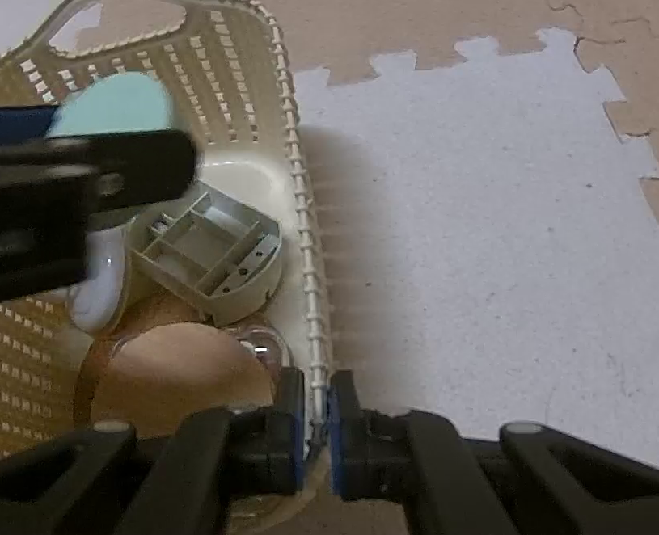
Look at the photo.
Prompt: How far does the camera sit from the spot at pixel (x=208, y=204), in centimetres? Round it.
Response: 26 cm.

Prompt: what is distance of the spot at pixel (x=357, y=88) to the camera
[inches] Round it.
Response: 12 in.

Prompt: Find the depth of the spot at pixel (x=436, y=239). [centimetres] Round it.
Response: 26 cm.

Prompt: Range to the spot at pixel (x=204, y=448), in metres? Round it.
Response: 0.08 m.

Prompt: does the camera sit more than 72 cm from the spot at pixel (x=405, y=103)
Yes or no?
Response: No.

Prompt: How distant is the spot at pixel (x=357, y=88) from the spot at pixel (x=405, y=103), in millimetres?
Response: 27 mm.

